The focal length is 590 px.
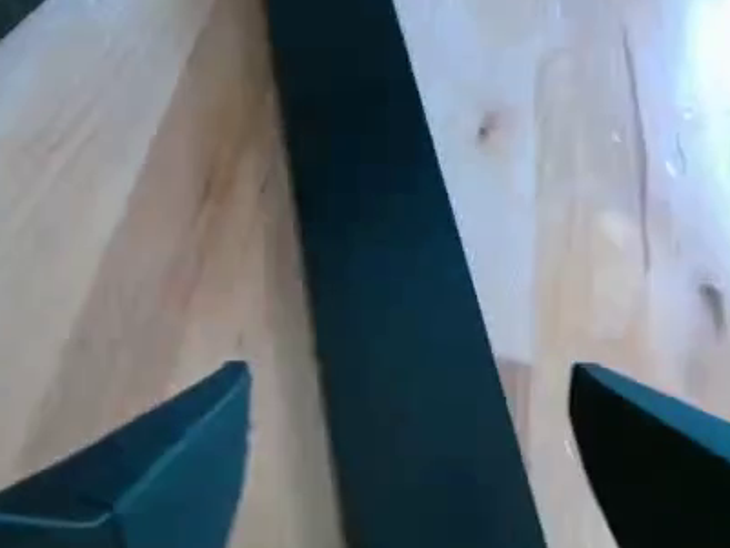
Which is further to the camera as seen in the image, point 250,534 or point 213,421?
point 250,534

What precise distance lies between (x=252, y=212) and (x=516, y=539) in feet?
0.399

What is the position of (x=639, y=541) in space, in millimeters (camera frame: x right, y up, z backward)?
(40, -39, -84)

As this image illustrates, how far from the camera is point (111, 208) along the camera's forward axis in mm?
176

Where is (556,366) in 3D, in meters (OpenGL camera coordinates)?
(0.060, -0.029, -0.185)

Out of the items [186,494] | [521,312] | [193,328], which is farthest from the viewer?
[521,312]

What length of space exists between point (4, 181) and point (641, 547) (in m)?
0.184

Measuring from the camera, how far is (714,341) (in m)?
0.203

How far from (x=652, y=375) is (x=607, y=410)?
0.376 feet

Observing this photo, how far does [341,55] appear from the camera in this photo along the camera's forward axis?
0.744 ft

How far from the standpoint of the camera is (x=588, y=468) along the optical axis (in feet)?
0.320

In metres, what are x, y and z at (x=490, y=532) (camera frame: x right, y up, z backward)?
(0.033, -0.068, -0.153)

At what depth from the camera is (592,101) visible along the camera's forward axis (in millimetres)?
249

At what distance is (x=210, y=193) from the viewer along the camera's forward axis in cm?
18.6

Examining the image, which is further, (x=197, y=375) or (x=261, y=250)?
(x=261, y=250)

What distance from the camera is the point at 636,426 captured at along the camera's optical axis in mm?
84

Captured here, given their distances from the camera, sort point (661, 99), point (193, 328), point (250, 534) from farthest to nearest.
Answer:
point (661, 99) > point (193, 328) > point (250, 534)

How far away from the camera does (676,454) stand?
76 millimetres

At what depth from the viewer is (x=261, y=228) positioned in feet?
0.607

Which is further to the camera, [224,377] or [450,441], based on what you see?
[450,441]

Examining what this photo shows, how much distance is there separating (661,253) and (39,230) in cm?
20.8

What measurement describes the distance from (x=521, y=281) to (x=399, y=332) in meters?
0.049

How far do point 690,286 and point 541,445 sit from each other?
0.090 m
